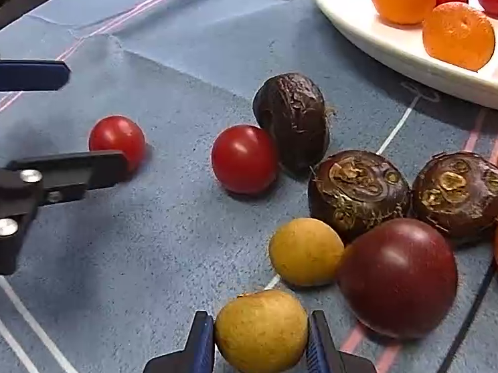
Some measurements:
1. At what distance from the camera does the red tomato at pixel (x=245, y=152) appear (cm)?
About 17.0 cm
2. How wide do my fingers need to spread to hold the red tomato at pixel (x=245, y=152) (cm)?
About 2.8 cm
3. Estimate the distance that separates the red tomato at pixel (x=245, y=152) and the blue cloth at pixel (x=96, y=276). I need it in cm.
About 8.3 cm
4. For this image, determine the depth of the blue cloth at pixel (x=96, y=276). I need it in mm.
About 168 mm
